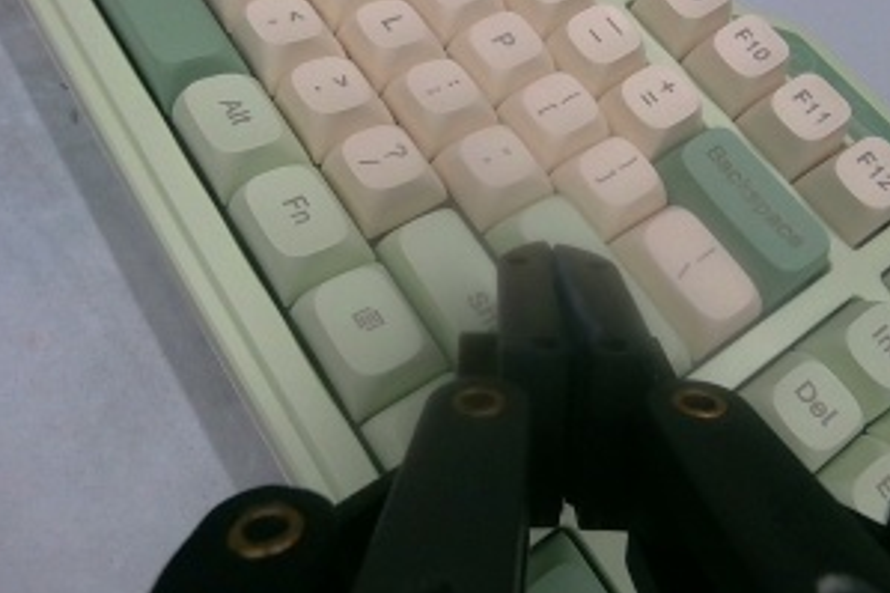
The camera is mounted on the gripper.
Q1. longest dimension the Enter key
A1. Roughly 1.4 inches.

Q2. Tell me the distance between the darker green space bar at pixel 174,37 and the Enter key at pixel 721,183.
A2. Roughly 4.3 inches.

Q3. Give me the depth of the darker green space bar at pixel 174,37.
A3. Roughly 4.8 inches.

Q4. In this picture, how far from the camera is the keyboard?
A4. Roughly 5.0 inches.

